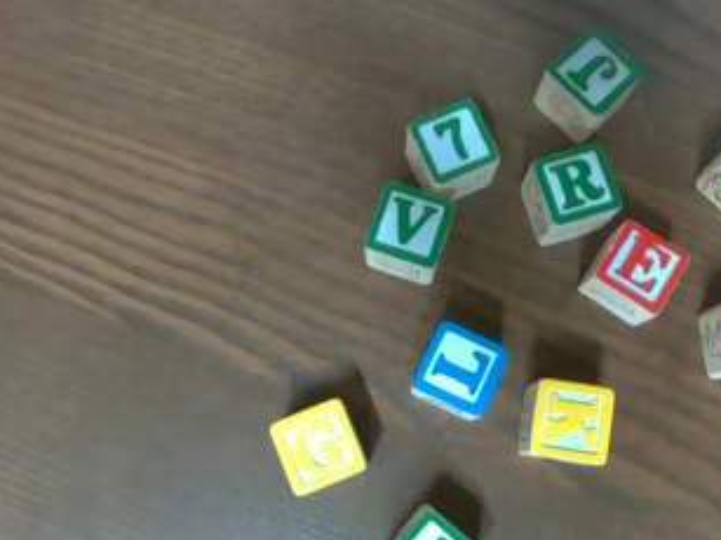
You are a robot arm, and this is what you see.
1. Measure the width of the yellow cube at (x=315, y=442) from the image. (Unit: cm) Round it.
Close to 3 centimetres.
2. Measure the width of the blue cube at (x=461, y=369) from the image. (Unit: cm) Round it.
Close to 3 centimetres.
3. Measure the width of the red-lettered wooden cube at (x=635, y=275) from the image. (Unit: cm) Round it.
Close to 3 centimetres.
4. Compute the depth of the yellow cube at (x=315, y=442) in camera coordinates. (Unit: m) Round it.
The camera is 0.30 metres from the yellow cube at (x=315, y=442).
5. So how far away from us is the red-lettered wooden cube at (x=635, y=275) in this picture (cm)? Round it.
The red-lettered wooden cube at (x=635, y=275) sits about 30 centimetres away.
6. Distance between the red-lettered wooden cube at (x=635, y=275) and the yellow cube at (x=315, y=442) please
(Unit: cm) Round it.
Approximately 14 centimetres.
